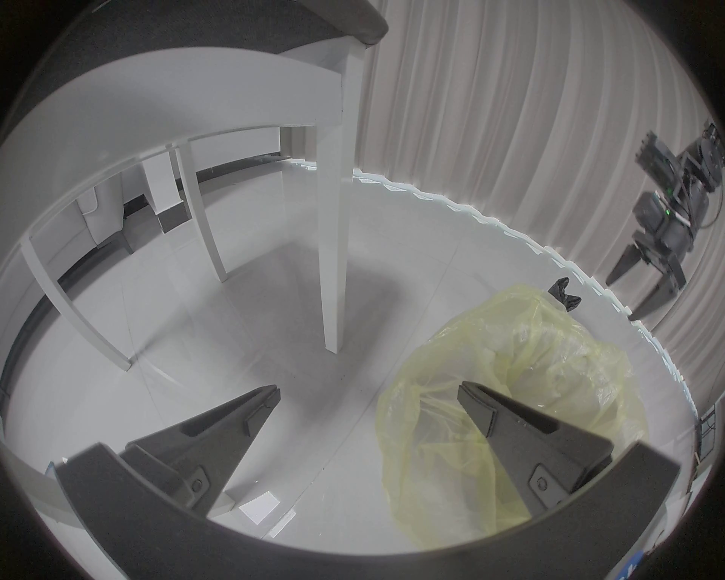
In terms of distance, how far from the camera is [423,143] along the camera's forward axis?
0.998 m

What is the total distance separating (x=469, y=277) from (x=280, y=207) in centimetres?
83.2

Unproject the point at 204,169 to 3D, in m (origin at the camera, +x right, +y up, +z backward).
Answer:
(-1.213, 0.930, -1.082)

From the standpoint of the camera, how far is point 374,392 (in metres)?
0.324

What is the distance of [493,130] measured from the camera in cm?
76.0

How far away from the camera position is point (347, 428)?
27.5 cm

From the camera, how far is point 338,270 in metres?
0.220

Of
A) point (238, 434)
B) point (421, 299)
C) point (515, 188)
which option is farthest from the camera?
point (515, 188)

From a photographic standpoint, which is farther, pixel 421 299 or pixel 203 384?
pixel 421 299

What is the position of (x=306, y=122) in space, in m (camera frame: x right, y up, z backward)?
(-0.035, 0.103, -0.094)

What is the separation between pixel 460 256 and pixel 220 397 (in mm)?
816

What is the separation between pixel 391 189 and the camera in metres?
1.194

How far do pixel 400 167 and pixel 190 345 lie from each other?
1.403m

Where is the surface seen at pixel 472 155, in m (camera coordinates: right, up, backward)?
(0.619, 0.767, -0.876)

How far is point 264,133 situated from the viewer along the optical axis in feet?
4.268

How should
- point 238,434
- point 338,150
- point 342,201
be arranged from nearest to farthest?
point 238,434 < point 338,150 < point 342,201

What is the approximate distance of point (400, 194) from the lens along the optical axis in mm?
1133

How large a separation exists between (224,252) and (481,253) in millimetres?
963

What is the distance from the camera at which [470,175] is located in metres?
0.957

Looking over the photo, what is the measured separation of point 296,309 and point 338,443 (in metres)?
0.287

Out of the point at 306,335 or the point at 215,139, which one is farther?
the point at 215,139

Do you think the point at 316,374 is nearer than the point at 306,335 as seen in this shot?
Yes

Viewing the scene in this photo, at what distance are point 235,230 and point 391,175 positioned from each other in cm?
105.5
